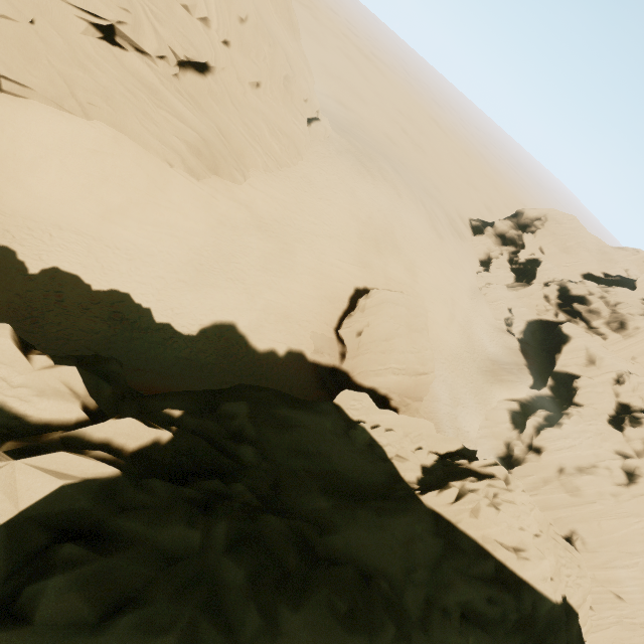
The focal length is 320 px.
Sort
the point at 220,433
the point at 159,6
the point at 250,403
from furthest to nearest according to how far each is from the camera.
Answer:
the point at 159,6 → the point at 250,403 → the point at 220,433

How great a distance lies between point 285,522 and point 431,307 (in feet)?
111

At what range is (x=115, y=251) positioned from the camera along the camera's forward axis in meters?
19.8

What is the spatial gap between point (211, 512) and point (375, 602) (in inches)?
216

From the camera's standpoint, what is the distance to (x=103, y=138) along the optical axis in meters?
19.2

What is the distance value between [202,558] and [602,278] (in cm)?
7567

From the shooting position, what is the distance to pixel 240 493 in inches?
312

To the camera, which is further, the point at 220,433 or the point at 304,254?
the point at 304,254

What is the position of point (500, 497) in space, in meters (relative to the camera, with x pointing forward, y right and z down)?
(13.58, 7.53, 7.40)

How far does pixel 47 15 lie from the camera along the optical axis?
16469 mm

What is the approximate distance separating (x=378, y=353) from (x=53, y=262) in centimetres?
2119

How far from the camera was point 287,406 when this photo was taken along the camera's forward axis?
13281mm

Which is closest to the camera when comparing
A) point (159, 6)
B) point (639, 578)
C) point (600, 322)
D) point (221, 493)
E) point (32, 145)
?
point (221, 493)

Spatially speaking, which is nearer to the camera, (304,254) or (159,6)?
(159,6)

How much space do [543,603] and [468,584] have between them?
2894 mm

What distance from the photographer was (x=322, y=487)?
11023mm

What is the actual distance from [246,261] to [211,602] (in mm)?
21427

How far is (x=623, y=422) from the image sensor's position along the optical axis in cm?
3441

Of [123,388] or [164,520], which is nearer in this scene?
[164,520]

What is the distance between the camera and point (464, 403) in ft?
111

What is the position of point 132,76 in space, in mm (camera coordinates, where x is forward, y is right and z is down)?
(19766, -11643, -15040)

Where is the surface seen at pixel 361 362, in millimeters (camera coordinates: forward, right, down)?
(24531, 3028, 3105)

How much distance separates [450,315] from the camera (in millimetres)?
41500
